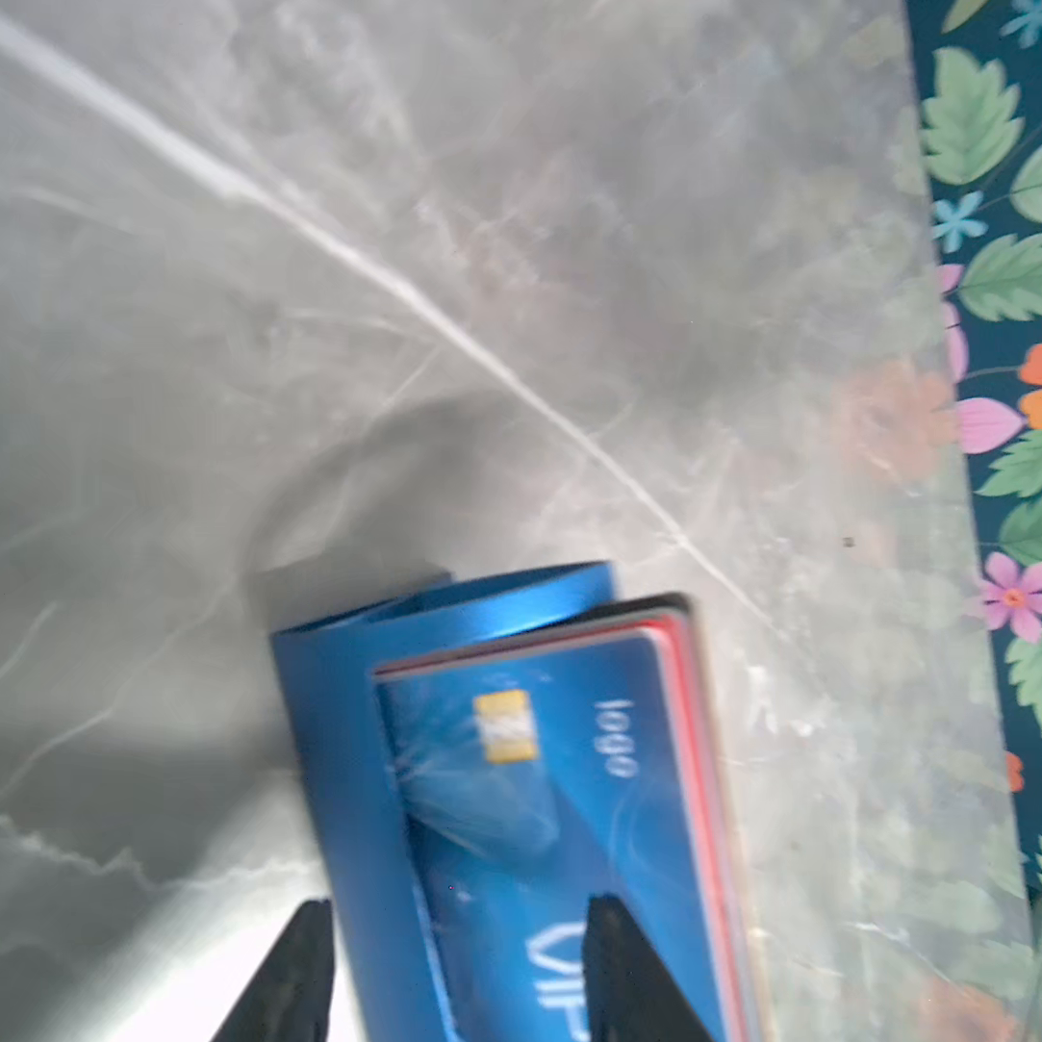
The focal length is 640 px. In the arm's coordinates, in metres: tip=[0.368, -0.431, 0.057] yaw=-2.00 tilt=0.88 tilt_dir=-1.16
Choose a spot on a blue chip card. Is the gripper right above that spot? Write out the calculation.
Blue chip card: pixel (528, 802)
Where the gripper would land: (392, 902)
Error right in the picture ≈ 0.012 m
Error up in the picture ≈ 0.017 m
Picture right, in the arm's axes = (cos(yaw), sin(yaw)) = (cos(-2.00), sin(-2.00)) = (-0.416, -0.909)
Picture up, in the arm's axes = (-sin(yaw), cos(yaw)) = (0.909, -0.416)
Move = error right · picture right + error up · picture up = 0.012 · (-0.416, -0.909) + 0.017 · (0.909, -0.416) = (0.010, -0.018) m
Target = tip + move = (0.368, -0.431) + (0.010, -0.018) = (0.378, -0.449) m
Distance to move = √(0.010² + (-0.018)²) = 0.021 m
Lined up (within 0.02 m)? 0.021 ≥ 0.02, so no
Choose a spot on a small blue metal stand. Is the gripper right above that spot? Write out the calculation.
Small blue metal stand: pixel (326, 701)
Where the gripper would land: (392, 902)
Error right in the picture ≈ -0.011 m
Error up in the picture ≈ 0.031 m
Picture right, in the arm's axes = (cos(yaw), sin(yaw)) = (cos(-2.00), sin(-2.00)) = (-0.416, -0.909)
Picture up, in the arm's axes = (-sin(yaw), cos(yaw)) = (0.909, -0.416)
Move = error right · picture right + error up · picture up = -0.011 · (-0.416, -0.909) + 0.031 · (0.909, -0.416) = (0.033, -0.003) m
Target = tip + move = (0.368, -0.431) + (0.033, -0.003) = (0.401, -0.434) m
Distance to move = √(0.033² + (-0.003)²) = 0.033 m
Lined up (within 0.02 m)? 0.033 ≥ 0.02, so no
